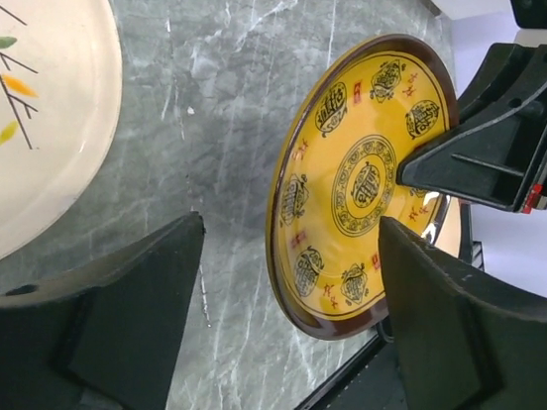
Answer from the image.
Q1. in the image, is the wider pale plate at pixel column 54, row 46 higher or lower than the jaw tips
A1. Higher.

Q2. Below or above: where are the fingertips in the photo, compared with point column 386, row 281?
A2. Above.

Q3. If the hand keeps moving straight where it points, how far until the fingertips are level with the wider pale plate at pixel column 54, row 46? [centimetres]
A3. 8.9 centimetres.

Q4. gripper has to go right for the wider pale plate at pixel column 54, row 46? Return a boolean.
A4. False

